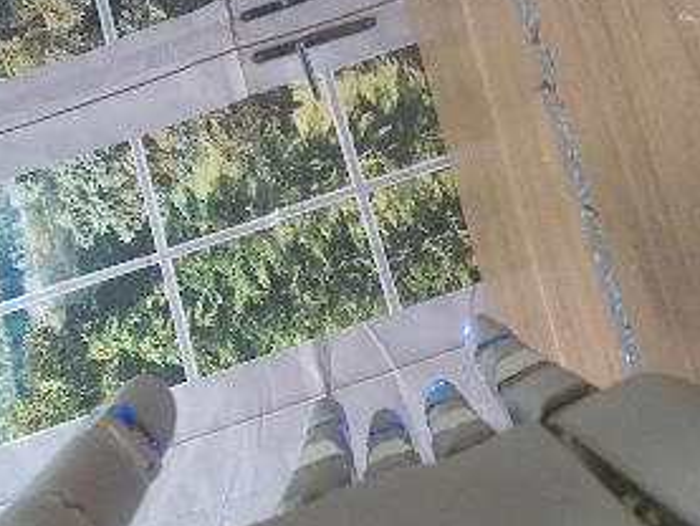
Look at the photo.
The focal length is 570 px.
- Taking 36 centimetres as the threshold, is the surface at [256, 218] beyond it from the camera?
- Yes.
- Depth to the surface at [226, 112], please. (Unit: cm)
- 57.6 centimetres.
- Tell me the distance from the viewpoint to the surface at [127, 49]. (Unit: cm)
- 59.9 centimetres.
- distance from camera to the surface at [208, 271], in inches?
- 21.3 inches.
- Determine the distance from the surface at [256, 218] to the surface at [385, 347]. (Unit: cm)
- 16.8 centimetres.
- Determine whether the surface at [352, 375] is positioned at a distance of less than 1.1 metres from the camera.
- Yes.
